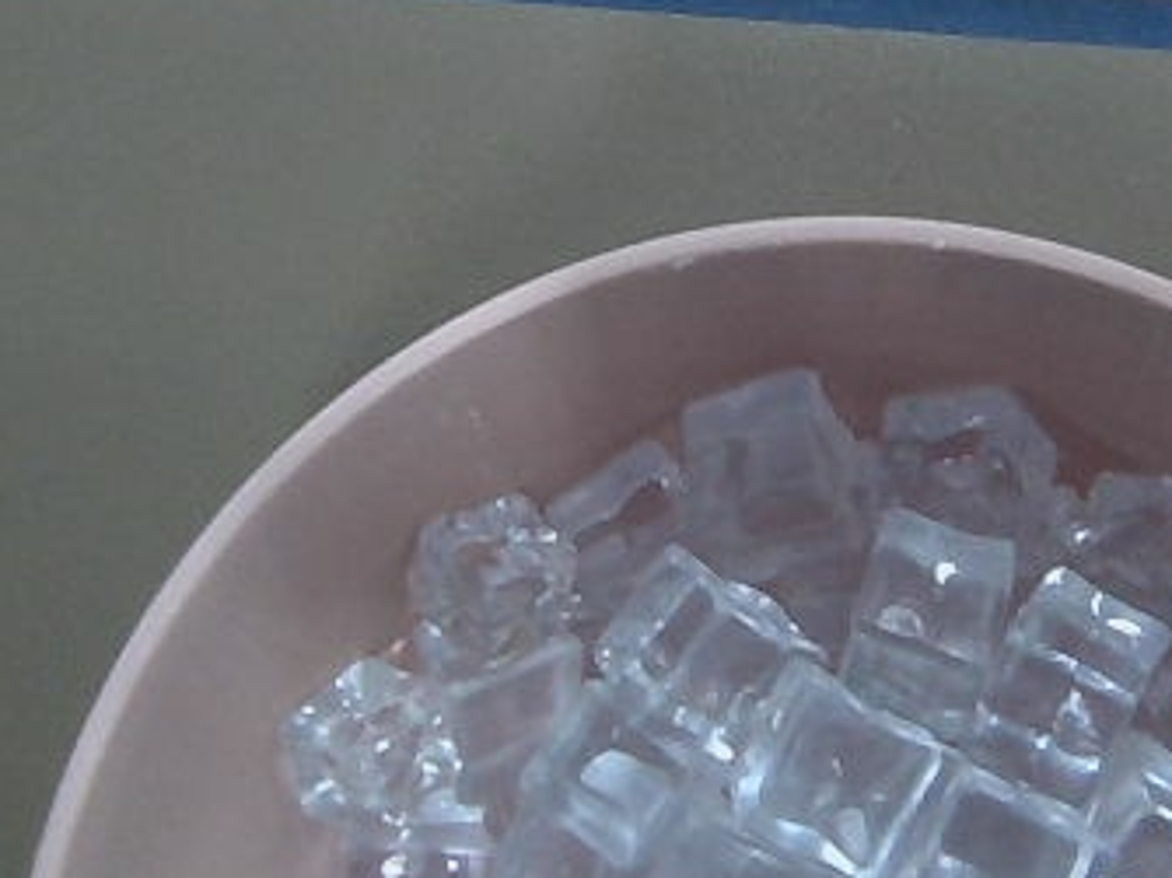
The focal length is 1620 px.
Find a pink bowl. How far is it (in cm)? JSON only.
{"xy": [180, 869], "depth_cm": 22.1}
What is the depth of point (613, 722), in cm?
24.1
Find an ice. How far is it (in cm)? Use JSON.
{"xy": [935, 596], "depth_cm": 23.7}
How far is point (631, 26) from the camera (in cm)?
31.2
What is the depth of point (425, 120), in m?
0.311
